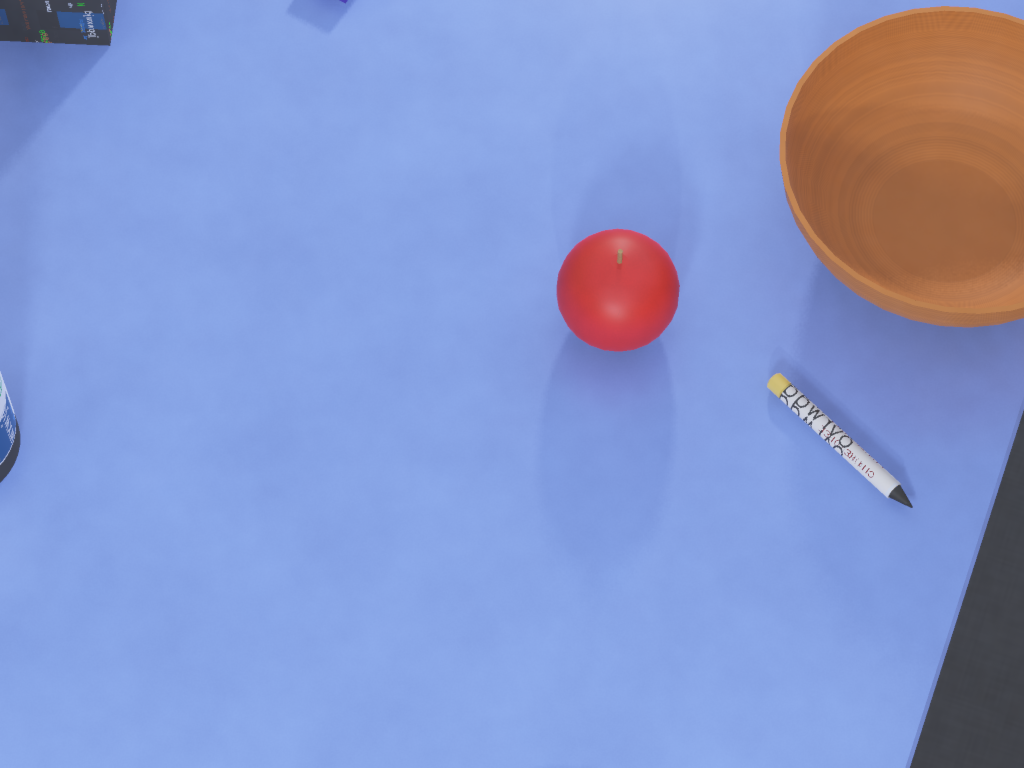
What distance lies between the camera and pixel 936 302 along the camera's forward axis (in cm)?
146.0

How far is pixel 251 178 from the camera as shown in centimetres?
150.7

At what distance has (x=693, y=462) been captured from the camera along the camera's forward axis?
1427 mm

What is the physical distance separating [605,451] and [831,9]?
299mm

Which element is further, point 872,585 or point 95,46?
point 95,46

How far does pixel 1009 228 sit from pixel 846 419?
0.469 feet

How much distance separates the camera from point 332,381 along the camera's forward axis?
1449 millimetres

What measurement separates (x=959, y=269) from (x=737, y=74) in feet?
0.55

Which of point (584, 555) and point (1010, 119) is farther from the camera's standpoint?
point (1010, 119)

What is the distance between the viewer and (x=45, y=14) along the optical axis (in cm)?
152.3

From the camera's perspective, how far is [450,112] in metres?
1.53

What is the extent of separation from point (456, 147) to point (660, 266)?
0.16 m

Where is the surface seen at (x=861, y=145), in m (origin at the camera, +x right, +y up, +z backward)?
(0.185, 0.126, -1.499)

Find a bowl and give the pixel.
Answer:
(916, 164)

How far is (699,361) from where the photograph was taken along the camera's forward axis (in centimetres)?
145.4

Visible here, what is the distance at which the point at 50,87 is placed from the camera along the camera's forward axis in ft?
5.03

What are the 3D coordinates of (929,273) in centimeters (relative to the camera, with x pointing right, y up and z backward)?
(21.7, 5.7, -147.3)
